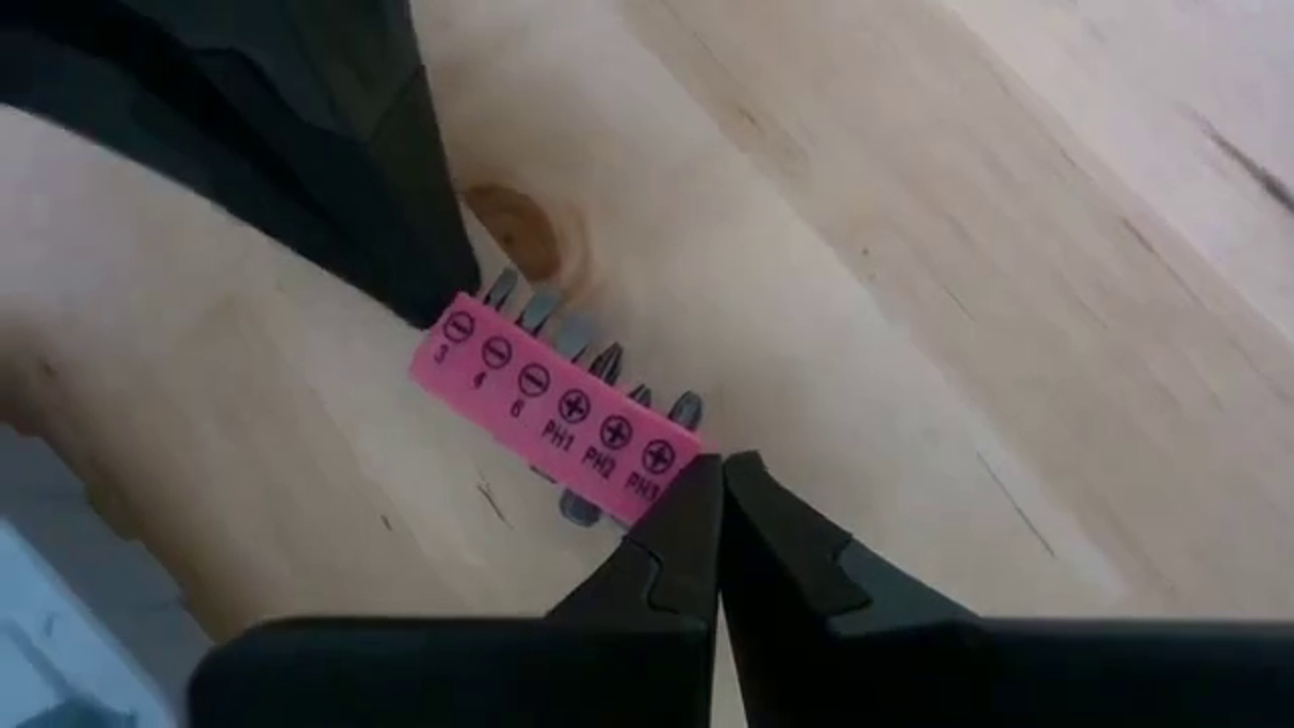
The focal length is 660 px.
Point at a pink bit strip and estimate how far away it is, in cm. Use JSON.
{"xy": [563, 421], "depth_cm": 9.5}
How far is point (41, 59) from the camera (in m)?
0.079
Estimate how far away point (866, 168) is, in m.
0.109
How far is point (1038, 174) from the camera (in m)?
0.105
